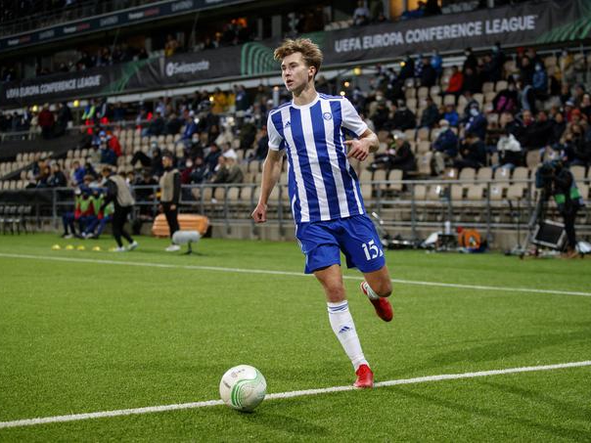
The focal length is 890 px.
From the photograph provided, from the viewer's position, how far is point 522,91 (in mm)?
22921

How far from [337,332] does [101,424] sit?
1.80 meters

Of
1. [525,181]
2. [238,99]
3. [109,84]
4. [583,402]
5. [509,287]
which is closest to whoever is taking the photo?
[583,402]

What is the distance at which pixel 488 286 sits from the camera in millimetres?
12533

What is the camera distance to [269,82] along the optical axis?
119ft

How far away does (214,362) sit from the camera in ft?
22.2

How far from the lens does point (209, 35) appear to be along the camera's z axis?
45.2 m

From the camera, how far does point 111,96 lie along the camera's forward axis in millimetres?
42851

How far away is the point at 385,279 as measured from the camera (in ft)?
20.5

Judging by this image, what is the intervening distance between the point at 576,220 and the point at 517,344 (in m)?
12.3

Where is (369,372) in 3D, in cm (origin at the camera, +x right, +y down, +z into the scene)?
(49, 99, 582)

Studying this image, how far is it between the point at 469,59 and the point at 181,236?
419 inches

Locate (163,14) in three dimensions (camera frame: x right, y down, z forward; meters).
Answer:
(-6.01, -9.47, 40.54)

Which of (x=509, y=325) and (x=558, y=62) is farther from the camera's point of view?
(x=558, y=62)

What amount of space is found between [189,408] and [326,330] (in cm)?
333

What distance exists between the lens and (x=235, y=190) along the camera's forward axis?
25833 millimetres

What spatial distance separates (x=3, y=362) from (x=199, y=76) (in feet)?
99.6

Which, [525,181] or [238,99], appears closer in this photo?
[525,181]

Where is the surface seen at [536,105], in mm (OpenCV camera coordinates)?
(6348, -3064, 23259)

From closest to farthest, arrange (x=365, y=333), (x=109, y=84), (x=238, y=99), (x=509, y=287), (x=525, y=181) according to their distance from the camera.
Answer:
(x=365, y=333) < (x=509, y=287) < (x=525, y=181) < (x=238, y=99) < (x=109, y=84)

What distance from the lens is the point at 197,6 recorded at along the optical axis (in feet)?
127

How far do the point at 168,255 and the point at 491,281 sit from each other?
8.55 meters

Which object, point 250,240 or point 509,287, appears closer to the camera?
point 509,287
